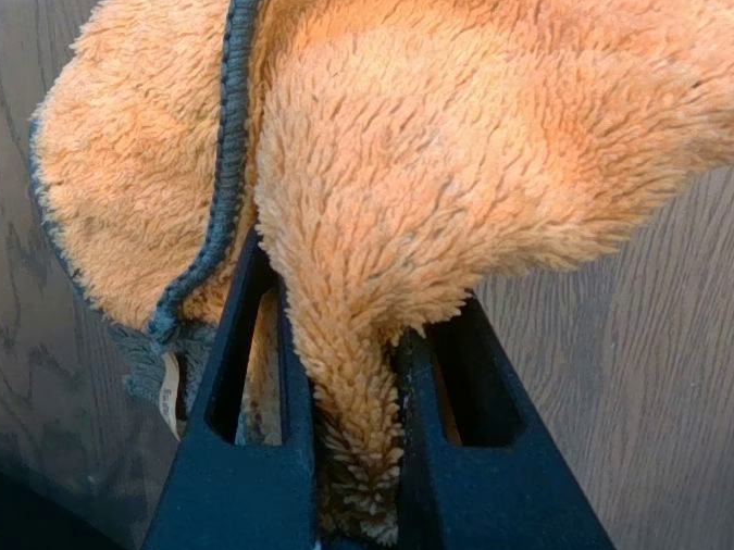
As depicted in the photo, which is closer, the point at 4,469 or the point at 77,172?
the point at 77,172

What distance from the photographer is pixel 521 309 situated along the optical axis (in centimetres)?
52.4

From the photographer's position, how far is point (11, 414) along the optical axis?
511 mm

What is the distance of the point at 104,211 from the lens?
0.125 meters

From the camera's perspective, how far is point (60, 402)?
1.674ft

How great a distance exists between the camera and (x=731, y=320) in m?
0.538

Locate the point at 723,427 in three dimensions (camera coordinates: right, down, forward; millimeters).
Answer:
(271, 116, 574)

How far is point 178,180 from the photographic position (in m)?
0.120

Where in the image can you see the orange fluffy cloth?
(457, 75)

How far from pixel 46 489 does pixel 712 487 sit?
532 mm

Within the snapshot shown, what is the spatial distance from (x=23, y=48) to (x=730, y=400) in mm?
566

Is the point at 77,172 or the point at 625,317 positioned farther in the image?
the point at 625,317

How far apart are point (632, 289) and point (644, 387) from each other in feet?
0.274

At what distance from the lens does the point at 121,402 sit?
513 millimetres

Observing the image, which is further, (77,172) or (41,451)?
(41,451)

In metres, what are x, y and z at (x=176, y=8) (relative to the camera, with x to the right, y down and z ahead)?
(-0.034, -0.047, 0.119)

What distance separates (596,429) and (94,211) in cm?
51.6

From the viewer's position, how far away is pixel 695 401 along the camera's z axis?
564 mm
